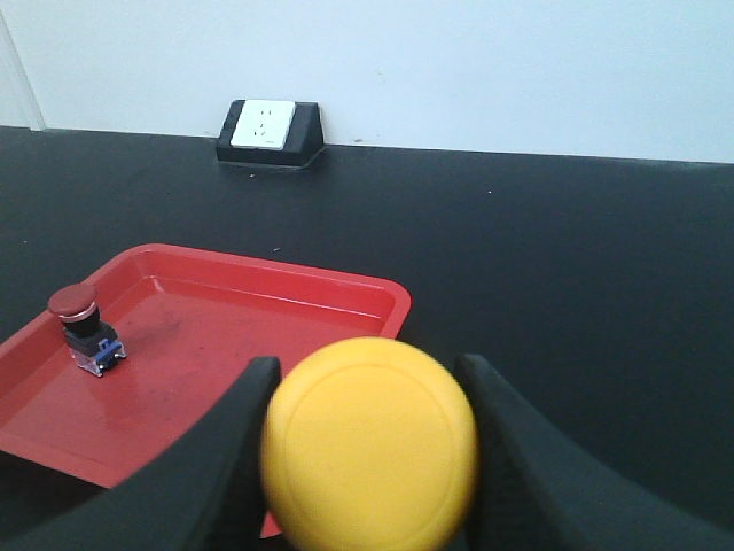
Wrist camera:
- Estimate how far from the lens the spot at (x=702, y=219) is. Use millimetres. Just the number.
= 644
- Tell me how far it is between the spot at (x=650, y=263) and the spot at (x=155, y=319). Use millimetres. Just the number.
= 506
- How far is the spot at (x=588, y=255) from me, looking through this camera? Use millimetres. Just the number.
= 603
- Judging by depth only, is the spot at (x=280, y=57) nearer to the viewer than the spot at (x=348, y=253)?
= No.
